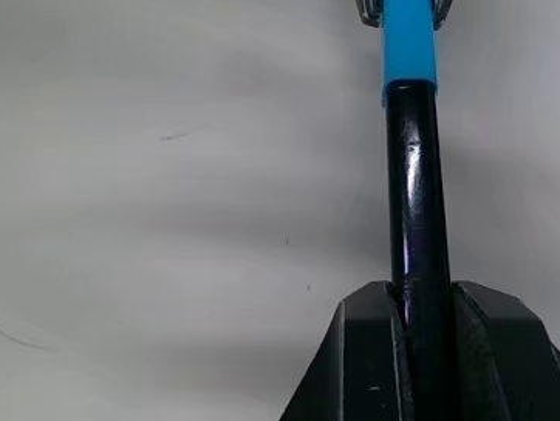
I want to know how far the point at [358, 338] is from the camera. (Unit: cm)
The depth is 7.1 cm.
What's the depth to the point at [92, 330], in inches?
Close to 6.5 in.
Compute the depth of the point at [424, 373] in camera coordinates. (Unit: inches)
Around 3.2 in.
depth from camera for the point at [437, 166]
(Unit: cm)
Around 10.0 cm.
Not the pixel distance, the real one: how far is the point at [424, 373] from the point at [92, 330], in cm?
Around 10.9 cm.
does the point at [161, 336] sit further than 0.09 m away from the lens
yes
